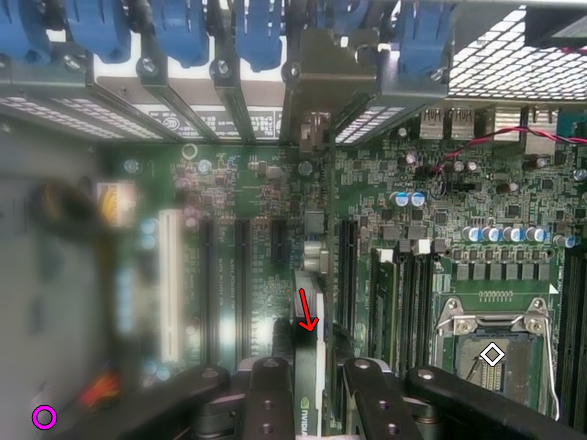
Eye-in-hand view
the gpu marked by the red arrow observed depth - 13 cm
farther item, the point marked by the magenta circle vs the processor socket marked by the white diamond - the processor socket marked by the white diamond
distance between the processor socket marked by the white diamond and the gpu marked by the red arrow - 16 cm
